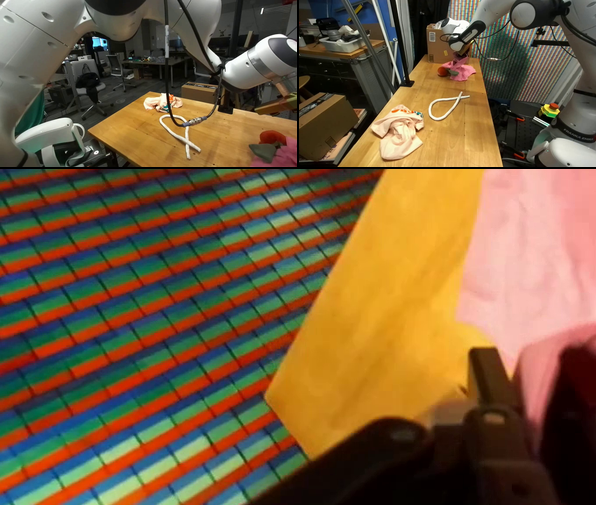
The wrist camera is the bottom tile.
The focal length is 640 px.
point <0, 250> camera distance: 83 cm
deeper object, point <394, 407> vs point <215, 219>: point <215, 219>
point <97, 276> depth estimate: 85 cm
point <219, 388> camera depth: 82 cm
